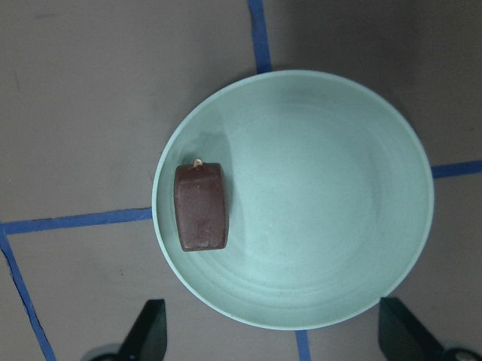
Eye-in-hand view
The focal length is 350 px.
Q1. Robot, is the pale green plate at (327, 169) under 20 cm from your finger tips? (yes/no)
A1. Yes

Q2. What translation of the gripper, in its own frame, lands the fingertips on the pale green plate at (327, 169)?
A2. 5.0 cm to the right, 5.6 cm up, 10.6 cm forward

